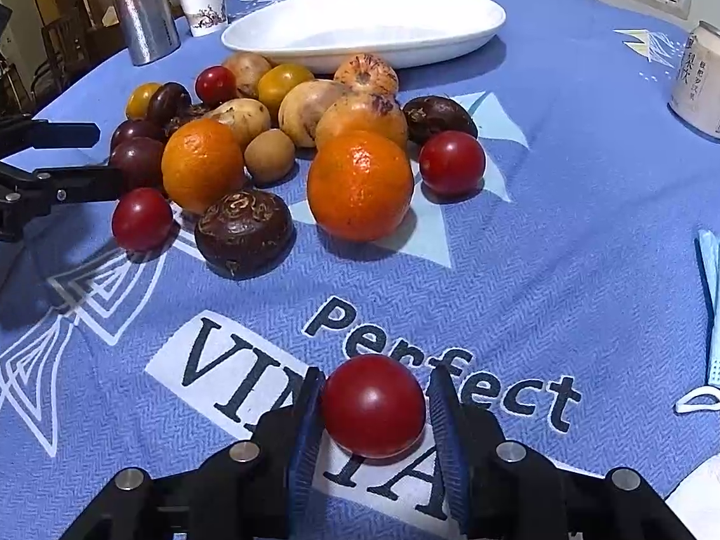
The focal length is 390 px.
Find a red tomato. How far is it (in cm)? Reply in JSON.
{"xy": [373, 404], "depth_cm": 10.1}
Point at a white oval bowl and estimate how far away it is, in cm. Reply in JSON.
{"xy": [362, 23], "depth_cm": 34.3}
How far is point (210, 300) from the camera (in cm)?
15.2
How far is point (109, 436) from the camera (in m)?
0.11
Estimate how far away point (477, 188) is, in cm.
18.5
